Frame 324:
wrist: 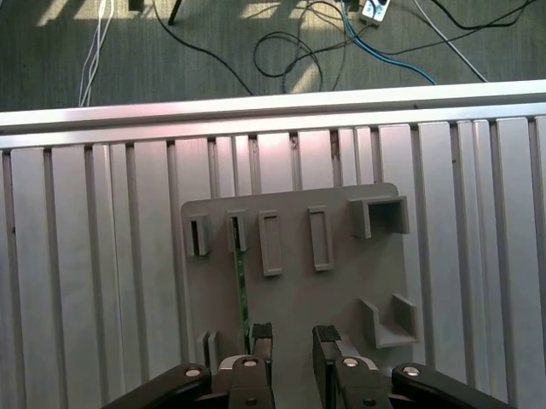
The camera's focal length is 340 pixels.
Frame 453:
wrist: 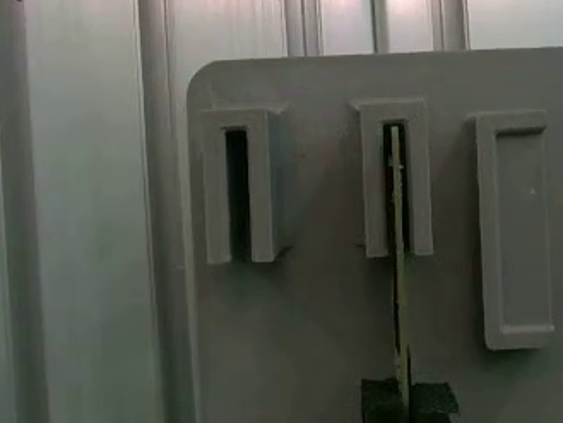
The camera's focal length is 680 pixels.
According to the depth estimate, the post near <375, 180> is 15.9 cm from the camera.
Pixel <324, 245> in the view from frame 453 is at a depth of 17.7 cm.
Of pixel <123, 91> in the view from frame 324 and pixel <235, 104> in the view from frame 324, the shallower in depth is pixel <235, 104> in the view from frame 324.
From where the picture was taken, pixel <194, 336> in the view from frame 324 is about 31.7 cm away.
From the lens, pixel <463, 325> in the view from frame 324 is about 32.9 cm away.
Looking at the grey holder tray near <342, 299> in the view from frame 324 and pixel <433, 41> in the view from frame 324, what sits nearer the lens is the grey holder tray near <342, 299> in the view from frame 324.
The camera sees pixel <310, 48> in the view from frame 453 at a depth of 18.3 cm.
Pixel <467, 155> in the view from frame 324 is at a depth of 33.1 cm.
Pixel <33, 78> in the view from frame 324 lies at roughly 115.5 cm from the camera.
